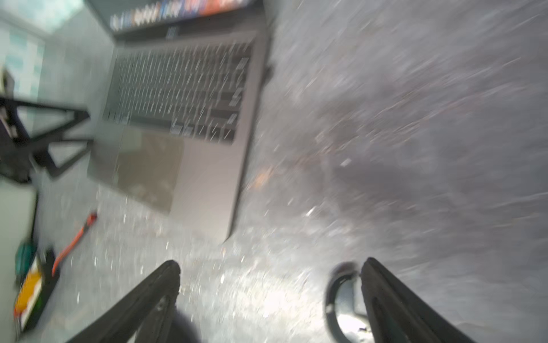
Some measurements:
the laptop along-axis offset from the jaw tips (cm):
18
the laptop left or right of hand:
left
